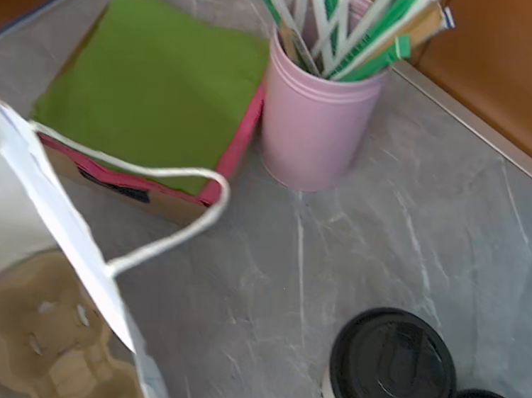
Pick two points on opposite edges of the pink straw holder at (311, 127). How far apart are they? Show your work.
Physical size ≈ 9.6 cm
Opposite edges: (264, 105), (362, 137)
Size in the image = √((362 - 264)² + (137 - 105)²) = 103 px
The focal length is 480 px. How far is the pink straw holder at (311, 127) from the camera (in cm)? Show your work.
Depth = focal length · physical size / size in the image = 480 · 9.6 / 103 = 44.7 cm
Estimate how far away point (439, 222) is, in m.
0.51
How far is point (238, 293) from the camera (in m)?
0.47
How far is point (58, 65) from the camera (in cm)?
58.0
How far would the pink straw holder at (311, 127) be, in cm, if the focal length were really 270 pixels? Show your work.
Depth = focal length · physical size / size in the image = 270 · 9.6 / 103 = 25.2 cm
